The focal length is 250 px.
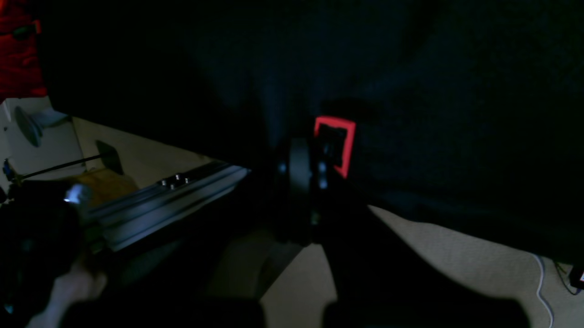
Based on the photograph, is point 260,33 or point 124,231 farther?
point 124,231

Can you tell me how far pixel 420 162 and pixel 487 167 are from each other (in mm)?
32

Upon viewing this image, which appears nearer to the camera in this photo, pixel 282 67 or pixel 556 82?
pixel 556 82

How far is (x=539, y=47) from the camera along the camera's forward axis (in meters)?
0.102

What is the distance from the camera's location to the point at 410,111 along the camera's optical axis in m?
0.141

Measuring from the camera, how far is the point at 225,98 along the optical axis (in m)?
0.230

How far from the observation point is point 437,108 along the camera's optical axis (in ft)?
0.435

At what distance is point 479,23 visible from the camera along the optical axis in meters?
0.112

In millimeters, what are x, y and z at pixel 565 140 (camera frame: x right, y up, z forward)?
(118, 12, 106)

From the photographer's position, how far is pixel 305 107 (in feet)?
0.598

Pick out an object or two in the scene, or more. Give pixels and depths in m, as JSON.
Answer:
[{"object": "aluminium rail", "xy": [169, 205], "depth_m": 0.414}]

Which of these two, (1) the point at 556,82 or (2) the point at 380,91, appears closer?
(1) the point at 556,82

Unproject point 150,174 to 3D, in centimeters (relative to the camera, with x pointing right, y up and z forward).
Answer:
(-99.8, -5.5, 168.1)

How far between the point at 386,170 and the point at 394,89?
1.97 inches

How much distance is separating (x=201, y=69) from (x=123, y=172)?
211.0 centimetres

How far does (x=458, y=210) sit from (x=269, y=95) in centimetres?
15.1

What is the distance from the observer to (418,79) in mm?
134

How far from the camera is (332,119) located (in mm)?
165
